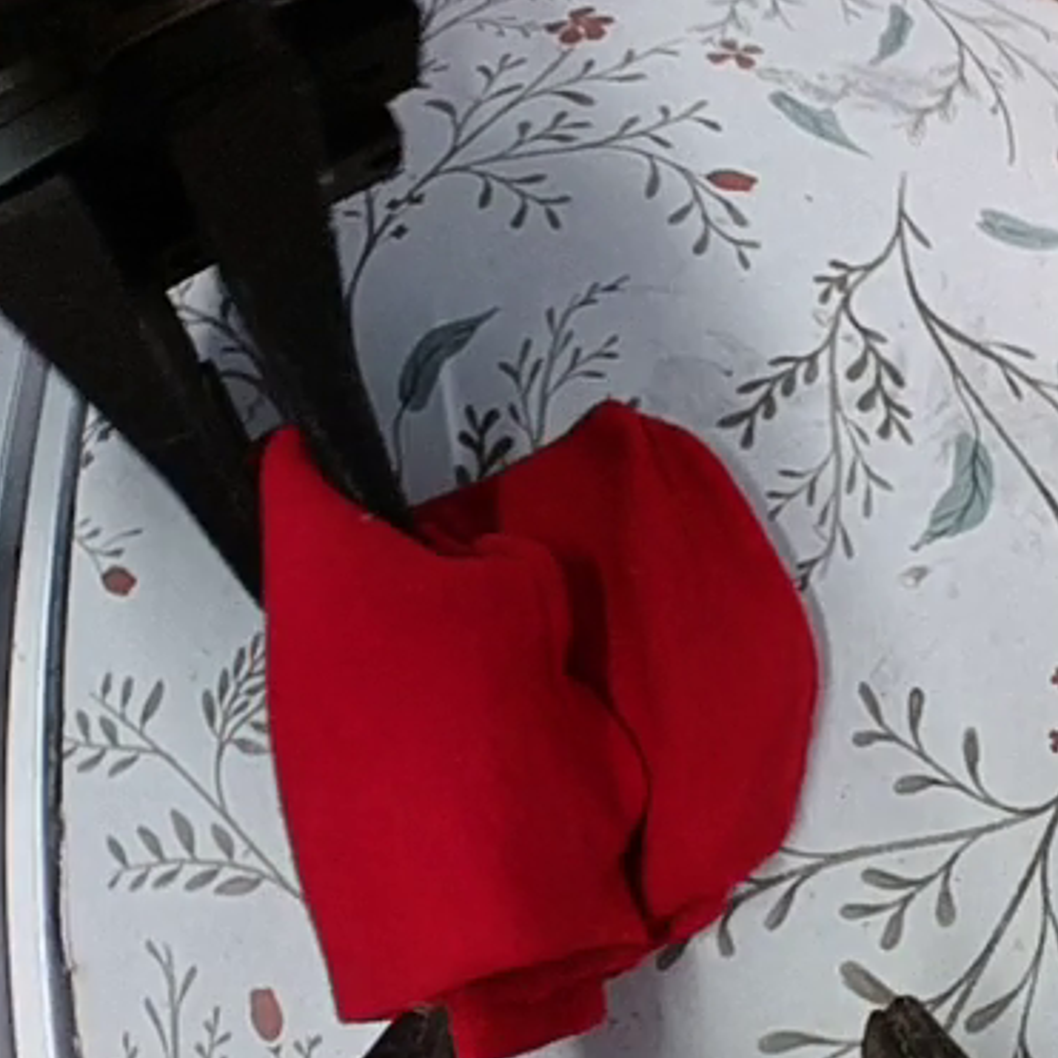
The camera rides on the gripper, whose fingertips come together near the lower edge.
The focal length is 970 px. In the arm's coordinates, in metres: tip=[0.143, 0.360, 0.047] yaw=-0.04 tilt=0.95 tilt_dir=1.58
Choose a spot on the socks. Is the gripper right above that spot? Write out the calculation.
Socks: at (529, 700)
Going straight down, the gripper lands at: (680, 1046)
Error right in the picture: about -0.017 m
Error up in the picture: about 0.044 m
Picture right, in the arm's axes = (cos(yaw), sin(yaw)) = (cos(-0.04), sin(-0.04)) = (0.999, -0.040)
Picture up, in the arm's axes = (-sin(yaw), cos(yaw)) = (0.040, 0.999)
Move = error right * picture right + error up * picture up = -0.017 * (0.999, -0.040) + 0.044 * (0.040, 0.999) = (-0.015, 0.045) m
New position = tip + move = (0.143, 0.360) + (-0.015, 0.045) = (0.128, 0.405) m
Distance to move = sqrt((-0.015)^2 + 0.045^2) = 0.047 m
Lined up (within 0.02 m)? 0.047 >= 0.02, so no
